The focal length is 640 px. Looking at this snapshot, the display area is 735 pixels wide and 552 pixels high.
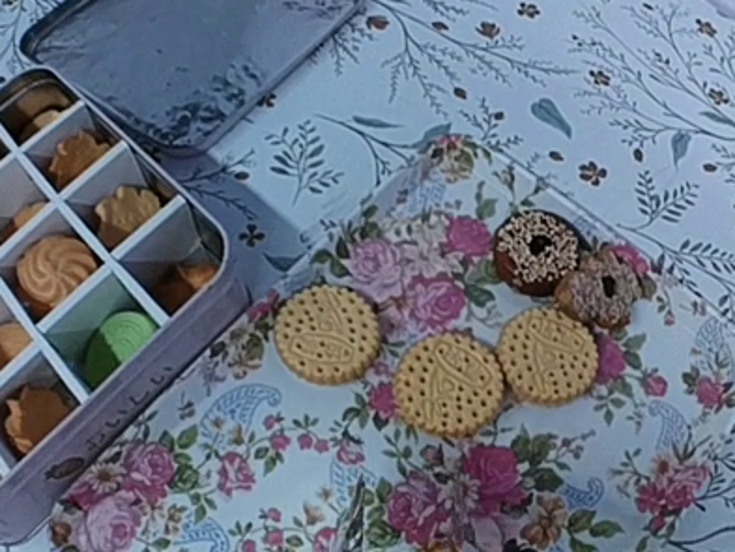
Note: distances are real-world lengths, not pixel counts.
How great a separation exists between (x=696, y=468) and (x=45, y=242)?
12.51 inches

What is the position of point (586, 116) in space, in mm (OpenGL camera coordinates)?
(134, 97, -366)

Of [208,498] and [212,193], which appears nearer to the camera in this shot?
[208,498]

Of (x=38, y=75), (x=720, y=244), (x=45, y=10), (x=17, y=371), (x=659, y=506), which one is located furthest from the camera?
(x=45, y=10)

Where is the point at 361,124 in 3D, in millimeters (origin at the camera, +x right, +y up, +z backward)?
(-3, 86, -358)

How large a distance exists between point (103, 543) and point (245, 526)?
0.218 ft

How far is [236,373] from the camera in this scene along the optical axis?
0.289 metres

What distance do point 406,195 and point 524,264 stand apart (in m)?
0.074

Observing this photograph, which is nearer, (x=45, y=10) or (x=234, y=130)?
(x=234, y=130)

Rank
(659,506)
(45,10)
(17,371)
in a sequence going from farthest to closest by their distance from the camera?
(45,10)
(659,506)
(17,371)

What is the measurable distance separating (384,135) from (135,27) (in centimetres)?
19.2

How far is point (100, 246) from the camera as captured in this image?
263mm

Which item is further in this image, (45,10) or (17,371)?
(45,10)

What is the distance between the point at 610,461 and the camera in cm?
27.1

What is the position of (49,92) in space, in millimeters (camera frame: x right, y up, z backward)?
(-176, 99, -312)

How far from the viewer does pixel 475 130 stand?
358 millimetres

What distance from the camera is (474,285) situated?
31.0 cm

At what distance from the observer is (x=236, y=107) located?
359 mm

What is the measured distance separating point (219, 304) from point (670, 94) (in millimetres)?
315

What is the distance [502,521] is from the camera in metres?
0.259

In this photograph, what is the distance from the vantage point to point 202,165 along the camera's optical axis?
344 millimetres

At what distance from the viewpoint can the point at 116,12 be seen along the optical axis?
398mm

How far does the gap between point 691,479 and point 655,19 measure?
1.085 ft
